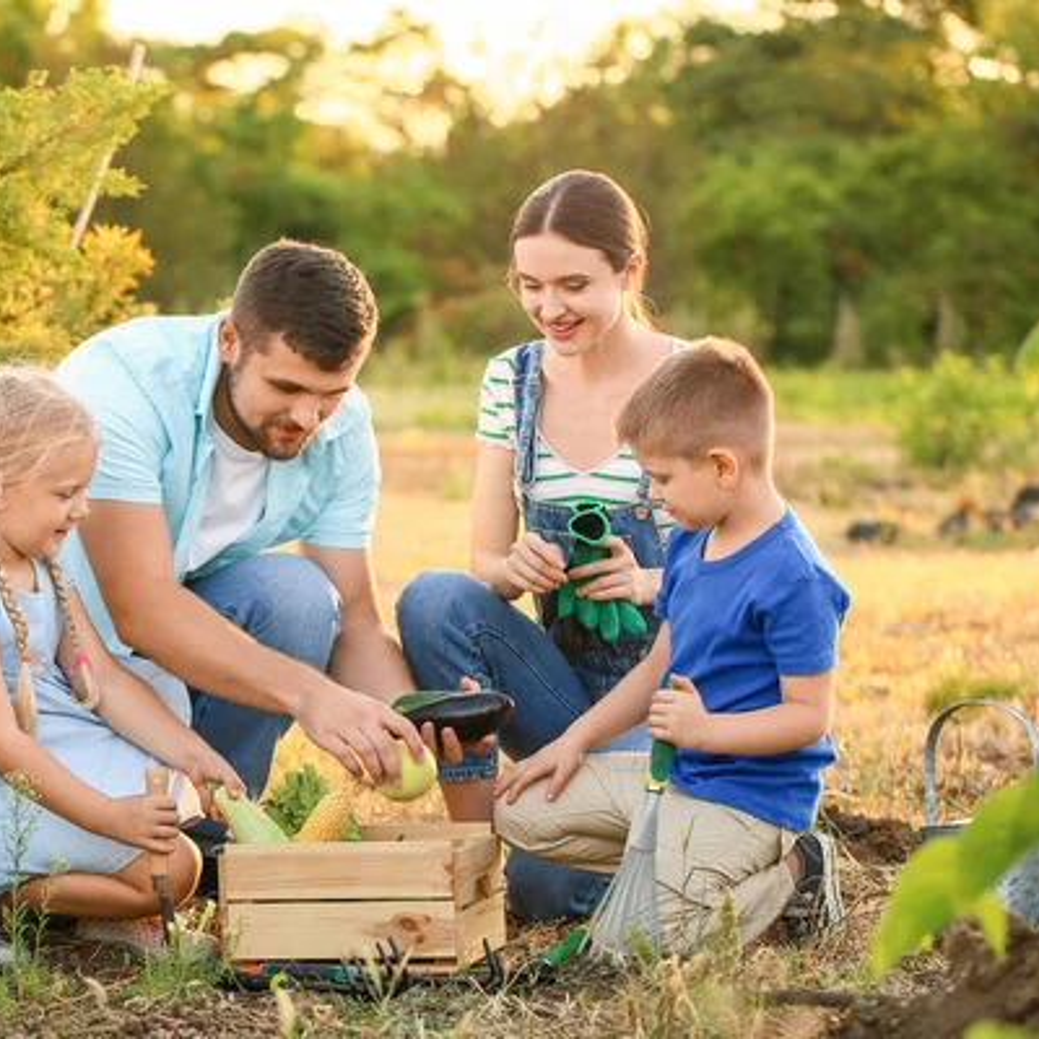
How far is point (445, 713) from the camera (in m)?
4.375
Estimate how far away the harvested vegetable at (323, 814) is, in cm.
425.8
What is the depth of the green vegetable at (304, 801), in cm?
488.7
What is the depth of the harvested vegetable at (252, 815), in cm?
424.6
